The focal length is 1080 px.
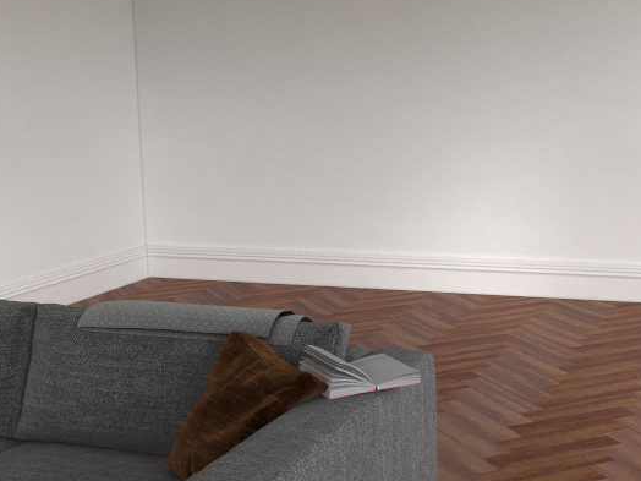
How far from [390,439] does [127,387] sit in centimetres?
87

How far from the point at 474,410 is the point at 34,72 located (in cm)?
381

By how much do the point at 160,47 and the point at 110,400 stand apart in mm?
4913

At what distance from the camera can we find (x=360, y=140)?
7.40 meters

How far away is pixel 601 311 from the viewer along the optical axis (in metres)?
6.57

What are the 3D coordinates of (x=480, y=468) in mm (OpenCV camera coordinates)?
(610, 868, 4136)

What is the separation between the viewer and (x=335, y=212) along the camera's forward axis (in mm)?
7567

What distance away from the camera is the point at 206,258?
26.3 ft

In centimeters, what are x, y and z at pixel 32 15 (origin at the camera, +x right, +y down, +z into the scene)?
(-182, -143, 699)

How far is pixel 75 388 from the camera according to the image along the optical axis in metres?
3.50

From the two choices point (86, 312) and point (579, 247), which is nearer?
point (86, 312)

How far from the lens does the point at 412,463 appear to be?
127 inches

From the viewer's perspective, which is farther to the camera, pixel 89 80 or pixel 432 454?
pixel 89 80

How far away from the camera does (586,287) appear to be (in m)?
6.89

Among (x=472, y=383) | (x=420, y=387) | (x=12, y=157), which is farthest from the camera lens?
(x=12, y=157)

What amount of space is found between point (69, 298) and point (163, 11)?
7.07 ft

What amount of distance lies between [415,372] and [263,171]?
15.3 feet

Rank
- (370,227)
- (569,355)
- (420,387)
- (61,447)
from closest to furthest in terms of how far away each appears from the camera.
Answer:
(420,387)
(61,447)
(569,355)
(370,227)

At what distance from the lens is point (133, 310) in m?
3.49

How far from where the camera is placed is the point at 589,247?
6.86 meters

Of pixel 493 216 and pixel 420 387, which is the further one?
pixel 493 216

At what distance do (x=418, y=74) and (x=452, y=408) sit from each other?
2.95 meters

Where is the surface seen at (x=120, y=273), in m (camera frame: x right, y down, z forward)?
(-1.43, 0.23, 7.95)
